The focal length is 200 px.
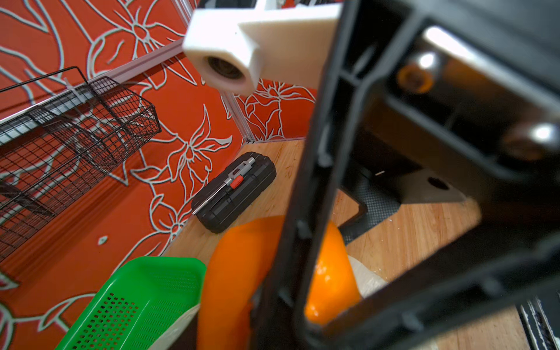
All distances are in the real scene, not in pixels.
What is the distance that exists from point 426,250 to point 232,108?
0.767m

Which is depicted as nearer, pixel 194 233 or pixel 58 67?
pixel 58 67

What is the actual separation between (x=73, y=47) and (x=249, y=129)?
1.849 feet

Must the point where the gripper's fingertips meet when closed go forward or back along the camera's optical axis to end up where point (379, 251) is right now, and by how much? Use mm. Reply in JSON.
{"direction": "forward", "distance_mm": 268}

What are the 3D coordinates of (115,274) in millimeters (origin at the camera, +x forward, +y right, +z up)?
(413, -357, -209)

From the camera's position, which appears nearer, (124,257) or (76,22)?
(76,22)

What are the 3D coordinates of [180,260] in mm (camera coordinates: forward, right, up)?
(379, -201, -167)

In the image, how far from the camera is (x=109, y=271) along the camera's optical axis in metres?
0.473

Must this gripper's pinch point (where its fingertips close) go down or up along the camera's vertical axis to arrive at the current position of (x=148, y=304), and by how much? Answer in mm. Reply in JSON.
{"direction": "down", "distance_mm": 234}

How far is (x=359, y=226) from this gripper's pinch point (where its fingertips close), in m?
0.058

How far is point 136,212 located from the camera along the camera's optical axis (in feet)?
1.719

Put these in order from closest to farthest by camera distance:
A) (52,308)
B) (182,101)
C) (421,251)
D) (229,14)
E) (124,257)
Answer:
1. (229,14)
2. (421,251)
3. (52,308)
4. (124,257)
5. (182,101)

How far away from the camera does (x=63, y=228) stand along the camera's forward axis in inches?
16.10

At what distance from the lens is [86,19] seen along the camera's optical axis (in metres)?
0.434

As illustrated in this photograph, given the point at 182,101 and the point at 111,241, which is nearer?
the point at 111,241

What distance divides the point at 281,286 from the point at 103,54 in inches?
25.68

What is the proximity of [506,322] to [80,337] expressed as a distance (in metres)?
0.674

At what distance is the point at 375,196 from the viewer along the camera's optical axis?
0.126 m

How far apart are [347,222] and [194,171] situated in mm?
657

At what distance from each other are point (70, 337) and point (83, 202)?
0.236m

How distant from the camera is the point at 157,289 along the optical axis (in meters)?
0.447

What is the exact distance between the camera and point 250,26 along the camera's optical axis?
0.079 metres

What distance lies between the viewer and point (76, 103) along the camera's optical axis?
1.317ft

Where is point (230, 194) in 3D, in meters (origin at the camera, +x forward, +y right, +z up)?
(0.523, -0.145, -0.066)

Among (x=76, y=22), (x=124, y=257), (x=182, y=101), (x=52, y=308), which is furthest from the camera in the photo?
(x=182, y=101)

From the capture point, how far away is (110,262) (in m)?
0.475

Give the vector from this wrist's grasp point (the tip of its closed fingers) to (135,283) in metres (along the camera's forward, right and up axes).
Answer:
(0.334, -0.324, -0.183)
